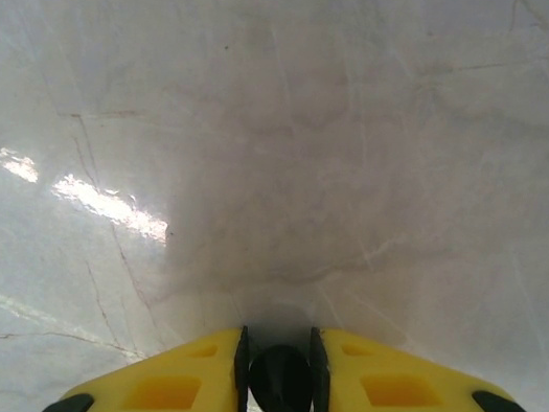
From the lens, point (507, 315) is about 8.7 centimetres away.
From the lens, the black earbud @ (280, 380) is about 8.9 centimetres away.
From the lens, point (141, 105) is about 7.2 centimetres away.
From the lens, point (381, 314) is about 8.8 centimetres away.
